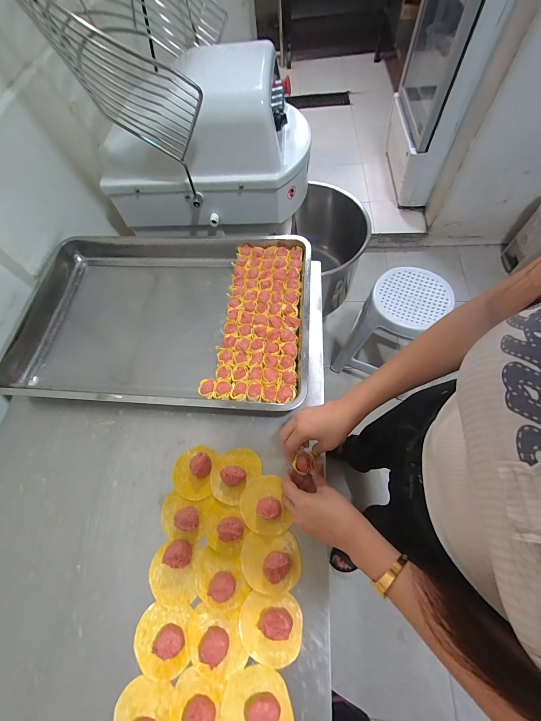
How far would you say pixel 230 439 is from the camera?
0.493 metres

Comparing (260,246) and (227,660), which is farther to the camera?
(260,246)

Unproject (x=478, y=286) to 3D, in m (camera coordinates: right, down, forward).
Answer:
(1.087, -0.389, 1.492)

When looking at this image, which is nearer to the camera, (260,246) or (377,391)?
(377,391)

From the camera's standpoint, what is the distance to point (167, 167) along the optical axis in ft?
2.166

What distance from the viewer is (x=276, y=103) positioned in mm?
677

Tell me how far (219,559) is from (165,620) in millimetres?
98

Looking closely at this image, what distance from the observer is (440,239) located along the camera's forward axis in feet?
5.145

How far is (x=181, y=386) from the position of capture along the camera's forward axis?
53.3 centimetres

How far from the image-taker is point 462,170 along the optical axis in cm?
124.1

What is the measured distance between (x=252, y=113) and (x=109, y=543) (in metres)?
0.835

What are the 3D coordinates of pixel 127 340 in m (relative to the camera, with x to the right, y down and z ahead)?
(-0.315, -0.044, 0.626)

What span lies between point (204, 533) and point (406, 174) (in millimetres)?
1735

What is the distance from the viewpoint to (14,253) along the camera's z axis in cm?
58.6

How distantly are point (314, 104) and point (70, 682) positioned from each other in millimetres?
3029

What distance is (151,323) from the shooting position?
2.110 feet

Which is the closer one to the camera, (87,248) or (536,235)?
(87,248)

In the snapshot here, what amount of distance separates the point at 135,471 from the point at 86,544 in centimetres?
11.8

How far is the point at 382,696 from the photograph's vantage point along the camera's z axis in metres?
0.876

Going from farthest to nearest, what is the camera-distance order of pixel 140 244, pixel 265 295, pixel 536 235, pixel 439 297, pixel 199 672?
1. pixel 536 235
2. pixel 439 297
3. pixel 140 244
4. pixel 265 295
5. pixel 199 672

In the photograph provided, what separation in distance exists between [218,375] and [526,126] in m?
1.470

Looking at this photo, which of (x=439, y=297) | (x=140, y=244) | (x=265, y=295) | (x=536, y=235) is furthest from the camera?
(x=536, y=235)

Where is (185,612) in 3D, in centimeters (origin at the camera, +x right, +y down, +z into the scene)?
(-11.7, 34.7, 39.2)
